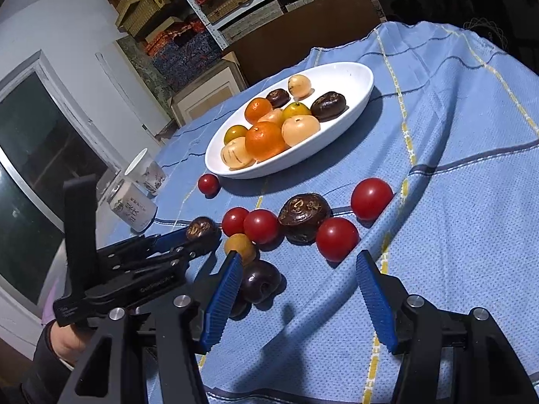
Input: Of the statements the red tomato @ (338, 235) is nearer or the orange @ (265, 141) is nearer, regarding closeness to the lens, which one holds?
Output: the red tomato is nearer
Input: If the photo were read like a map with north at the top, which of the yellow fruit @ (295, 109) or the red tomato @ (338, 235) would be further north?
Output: the yellow fruit
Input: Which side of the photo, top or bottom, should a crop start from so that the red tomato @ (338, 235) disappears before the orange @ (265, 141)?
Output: bottom
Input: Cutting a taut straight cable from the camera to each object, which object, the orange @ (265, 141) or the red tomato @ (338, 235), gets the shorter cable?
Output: the red tomato
